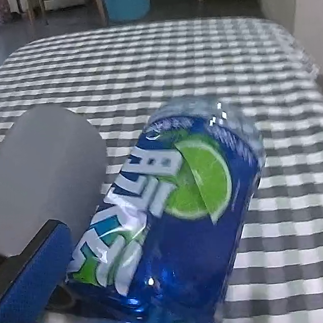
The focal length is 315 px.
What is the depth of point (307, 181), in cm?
20.0
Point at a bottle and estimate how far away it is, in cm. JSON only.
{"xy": [173, 225], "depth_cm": 11.4}
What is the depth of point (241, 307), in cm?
13.9
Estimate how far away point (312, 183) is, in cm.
19.8
